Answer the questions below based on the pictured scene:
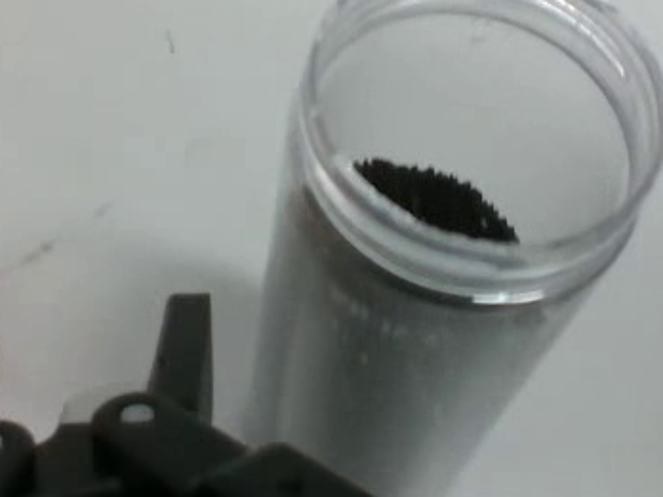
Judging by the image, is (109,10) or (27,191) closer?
(27,191)

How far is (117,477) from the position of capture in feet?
0.443

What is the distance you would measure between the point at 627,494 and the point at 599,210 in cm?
15.3

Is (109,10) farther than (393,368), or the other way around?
(109,10)

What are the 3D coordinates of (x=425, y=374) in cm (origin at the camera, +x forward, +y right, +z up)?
(22.5, 1.8, -2.4)

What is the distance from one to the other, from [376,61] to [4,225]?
0.183m

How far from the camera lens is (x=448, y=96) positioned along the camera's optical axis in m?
0.242

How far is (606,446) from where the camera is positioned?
13.87 inches

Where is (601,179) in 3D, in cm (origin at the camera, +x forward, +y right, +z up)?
(22.0, 5.1, 1.3)

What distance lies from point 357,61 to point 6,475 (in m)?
0.121

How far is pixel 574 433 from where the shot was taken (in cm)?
35.3

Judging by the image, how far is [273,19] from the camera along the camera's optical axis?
415 mm

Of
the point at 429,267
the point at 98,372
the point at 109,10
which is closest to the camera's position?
the point at 429,267

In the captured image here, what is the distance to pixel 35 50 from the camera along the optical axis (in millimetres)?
397

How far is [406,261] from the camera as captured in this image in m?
0.191

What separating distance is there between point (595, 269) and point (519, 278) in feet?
0.057

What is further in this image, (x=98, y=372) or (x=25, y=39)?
(x=25, y=39)

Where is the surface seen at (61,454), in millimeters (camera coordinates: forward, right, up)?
(138, -32, -25)

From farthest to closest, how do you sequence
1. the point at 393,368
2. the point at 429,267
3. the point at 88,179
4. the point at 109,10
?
the point at 109,10 → the point at 88,179 → the point at 393,368 → the point at 429,267

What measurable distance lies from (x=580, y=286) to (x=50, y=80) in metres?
0.243

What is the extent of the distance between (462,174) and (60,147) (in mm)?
167

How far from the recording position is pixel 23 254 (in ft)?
1.186

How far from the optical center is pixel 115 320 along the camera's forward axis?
0.355 m
